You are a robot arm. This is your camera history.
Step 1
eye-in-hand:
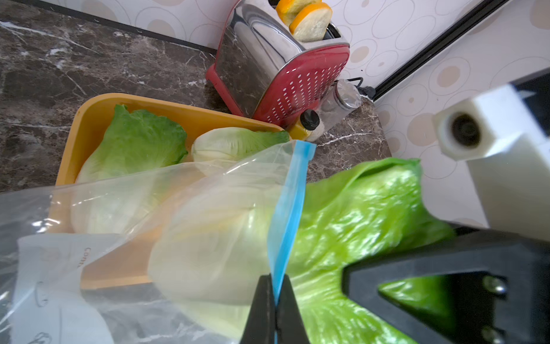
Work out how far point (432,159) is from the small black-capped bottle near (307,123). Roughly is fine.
525 mm.
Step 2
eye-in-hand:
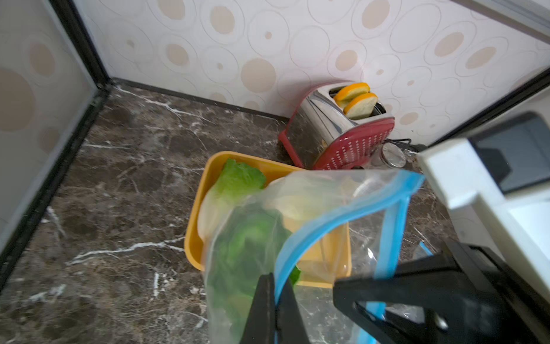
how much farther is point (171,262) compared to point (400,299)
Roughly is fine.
276 mm.
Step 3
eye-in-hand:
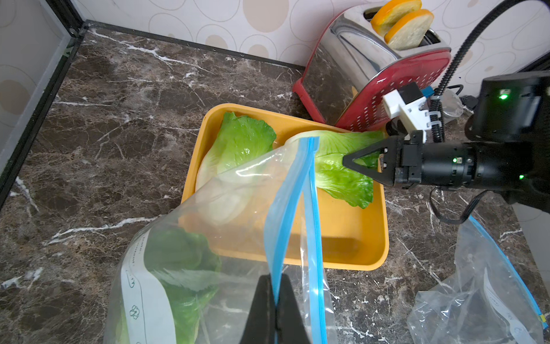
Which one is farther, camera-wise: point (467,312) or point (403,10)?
Point (467,312).
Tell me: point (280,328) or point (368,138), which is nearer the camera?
Point (280,328).
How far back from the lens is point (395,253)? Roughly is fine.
423 mm.
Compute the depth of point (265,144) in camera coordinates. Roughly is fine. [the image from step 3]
340 mm.
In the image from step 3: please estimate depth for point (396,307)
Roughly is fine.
384 mm.
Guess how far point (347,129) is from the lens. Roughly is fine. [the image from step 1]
647 mm.
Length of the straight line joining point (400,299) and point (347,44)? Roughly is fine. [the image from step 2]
560 mm.
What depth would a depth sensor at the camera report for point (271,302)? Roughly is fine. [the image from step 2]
75 mm.
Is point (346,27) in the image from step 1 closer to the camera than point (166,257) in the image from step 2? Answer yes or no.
No.
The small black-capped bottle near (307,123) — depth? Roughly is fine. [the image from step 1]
417 mm.
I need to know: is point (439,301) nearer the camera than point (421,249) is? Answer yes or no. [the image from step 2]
Yes.
